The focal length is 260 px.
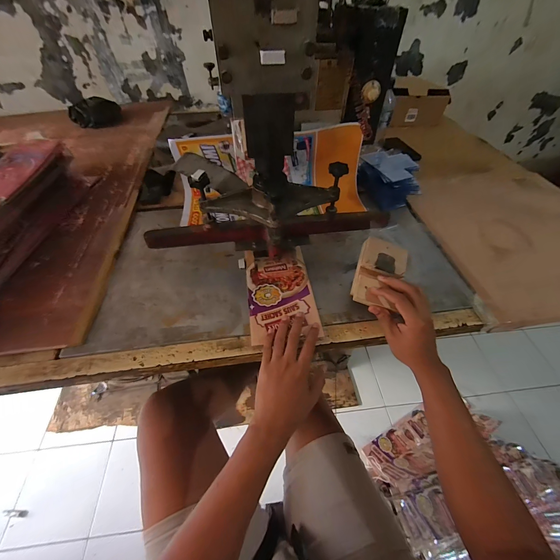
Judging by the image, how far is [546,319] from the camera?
18.61 inches

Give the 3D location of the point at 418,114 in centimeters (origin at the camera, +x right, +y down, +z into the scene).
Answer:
(53.5, -64.2, 102.6)

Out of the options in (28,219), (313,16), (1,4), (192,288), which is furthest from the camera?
(1,4)

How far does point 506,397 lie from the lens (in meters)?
1.301

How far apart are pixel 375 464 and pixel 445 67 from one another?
219.5cm

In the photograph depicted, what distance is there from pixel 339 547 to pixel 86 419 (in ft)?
4.201

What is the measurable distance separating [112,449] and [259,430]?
1154mm

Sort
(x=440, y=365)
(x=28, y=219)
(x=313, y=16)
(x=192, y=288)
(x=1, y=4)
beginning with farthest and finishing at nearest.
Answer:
(x=1, y=4), (x=28, y=219), (x=192, y=288), (x=440, y=365), (x=313, y=16)

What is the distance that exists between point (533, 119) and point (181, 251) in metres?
2.633

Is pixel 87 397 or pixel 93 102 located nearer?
pixel 93 102

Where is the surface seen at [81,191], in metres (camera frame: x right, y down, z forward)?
(-0.538, -0.239, 0.717)

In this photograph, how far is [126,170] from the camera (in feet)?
2.707

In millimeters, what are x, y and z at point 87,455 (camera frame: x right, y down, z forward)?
(-815, 742, 1123)

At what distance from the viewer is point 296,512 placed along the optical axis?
481 millimetres

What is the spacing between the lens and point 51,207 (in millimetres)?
633

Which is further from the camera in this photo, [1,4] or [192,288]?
[1,4]

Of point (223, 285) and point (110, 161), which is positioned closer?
point (223, 285)

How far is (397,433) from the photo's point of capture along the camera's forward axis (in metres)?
1.152

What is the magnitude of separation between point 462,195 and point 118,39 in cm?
176.3

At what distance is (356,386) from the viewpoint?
129.2 cm

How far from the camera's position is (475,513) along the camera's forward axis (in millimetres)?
350

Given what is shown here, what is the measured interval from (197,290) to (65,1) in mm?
1718

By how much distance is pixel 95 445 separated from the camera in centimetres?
114.1
